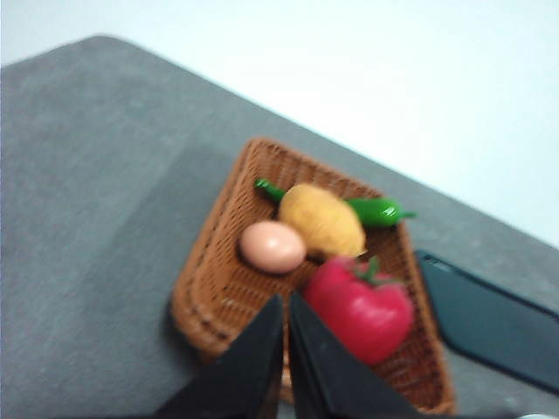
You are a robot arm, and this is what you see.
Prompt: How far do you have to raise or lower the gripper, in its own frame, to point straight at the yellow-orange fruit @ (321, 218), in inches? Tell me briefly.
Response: It's 2.5 inches down in the gripper's frame.

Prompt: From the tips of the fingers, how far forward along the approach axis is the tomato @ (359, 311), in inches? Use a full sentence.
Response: In the pointing direction, the distance still to close between the jaws and the tomato @ (359, 311) is 4.9 inches.

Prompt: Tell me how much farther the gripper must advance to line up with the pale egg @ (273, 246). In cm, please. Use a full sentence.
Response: The forward offset of the pale egg @ (273, 246) from the gripper's fingertips along the approach axis is 19.1 centimetres.

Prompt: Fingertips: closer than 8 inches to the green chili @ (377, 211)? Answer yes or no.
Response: No.

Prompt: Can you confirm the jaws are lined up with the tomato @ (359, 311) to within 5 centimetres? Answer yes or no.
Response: No.

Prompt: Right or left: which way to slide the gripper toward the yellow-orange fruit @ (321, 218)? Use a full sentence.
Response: In this image, the yellow-orange fruit @ (321, 218) sits on the gripper's right.

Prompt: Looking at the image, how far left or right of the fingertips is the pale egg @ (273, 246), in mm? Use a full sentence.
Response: Compared with the fingertips, the pale egg @ (273, 246) sits off to the side by 11 millimetres to the left.

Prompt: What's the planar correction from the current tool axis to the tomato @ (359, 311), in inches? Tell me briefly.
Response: Go 1.9 inches to the right and 3.5 inches down.

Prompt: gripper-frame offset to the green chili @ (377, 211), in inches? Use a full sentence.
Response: Move 3.8 inches to the right, 3.1 inches down and 11.4 inches forward.

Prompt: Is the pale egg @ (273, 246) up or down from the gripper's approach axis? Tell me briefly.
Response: It's down.

